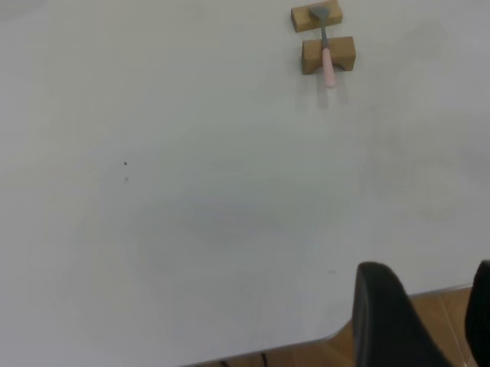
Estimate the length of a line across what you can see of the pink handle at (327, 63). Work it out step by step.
Actual size: about 4.7 cm
Edges: (325, 49), (331, 87)
Size in pixels = sqrt((331 - 325)^2 + (87 - 49)^2) = 38 px
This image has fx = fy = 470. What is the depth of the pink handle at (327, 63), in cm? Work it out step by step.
Distance from the camera = focal length * actual size / size in pixels = 470 * 4.7 / 38 = 58.1 cm
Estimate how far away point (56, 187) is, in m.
0.537
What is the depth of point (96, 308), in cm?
47.2
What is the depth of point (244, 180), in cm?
52.4
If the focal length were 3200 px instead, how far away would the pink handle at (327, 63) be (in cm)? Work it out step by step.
Distance from the camera = focal length * actual size / size in pixels = 3200 * 4.7 / 38 = 395.8 cm
